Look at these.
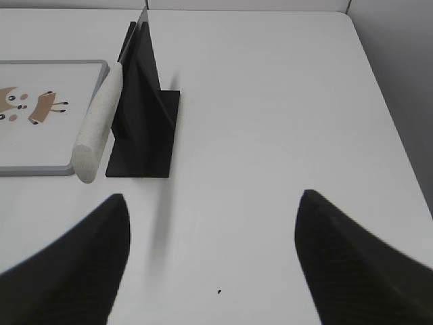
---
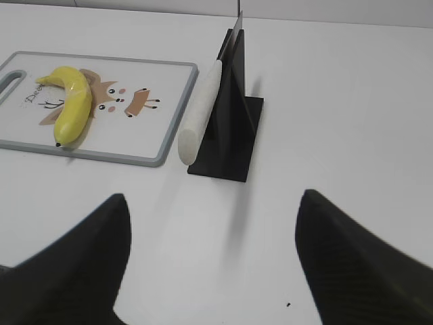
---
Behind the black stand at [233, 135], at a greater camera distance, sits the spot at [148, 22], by 23 centimetres.
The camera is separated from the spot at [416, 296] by 6 centimetres.
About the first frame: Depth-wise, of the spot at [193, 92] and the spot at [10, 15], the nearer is the spot at [193, 92].
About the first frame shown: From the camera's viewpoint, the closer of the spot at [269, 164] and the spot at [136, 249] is the spot at [136, 249].
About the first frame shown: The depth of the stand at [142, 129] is 39 centimetres.
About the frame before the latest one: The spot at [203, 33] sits 59 centimetres from the camera.
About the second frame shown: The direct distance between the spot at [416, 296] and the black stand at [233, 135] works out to 38 centimetres.
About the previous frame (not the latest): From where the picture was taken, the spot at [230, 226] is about 37 centimetres away.
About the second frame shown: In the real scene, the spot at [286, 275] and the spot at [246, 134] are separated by 19 centimetres, point to point.
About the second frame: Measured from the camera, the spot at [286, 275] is 34 centimetres away.
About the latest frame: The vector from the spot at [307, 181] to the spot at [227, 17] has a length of 40 centimetres.
